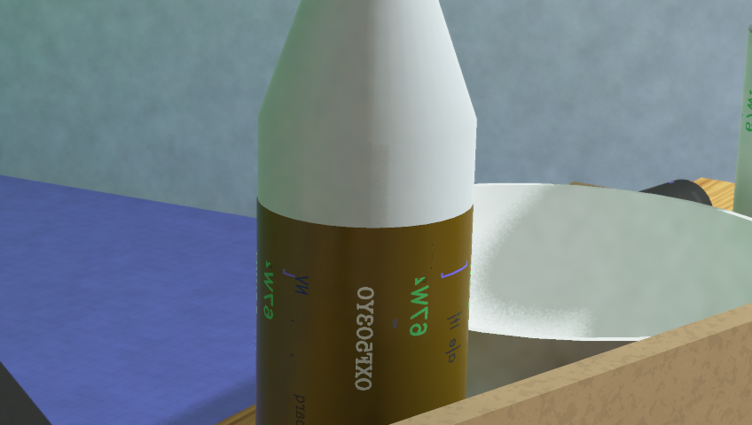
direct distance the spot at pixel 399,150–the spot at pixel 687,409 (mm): 121
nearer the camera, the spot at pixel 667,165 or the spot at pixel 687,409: spot at pixel 687,409
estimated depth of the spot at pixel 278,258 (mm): 465
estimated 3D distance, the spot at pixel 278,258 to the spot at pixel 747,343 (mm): 145
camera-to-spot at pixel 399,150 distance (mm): 448
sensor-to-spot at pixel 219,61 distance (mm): 3572
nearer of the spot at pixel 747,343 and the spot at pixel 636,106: spot at pixel 747,343
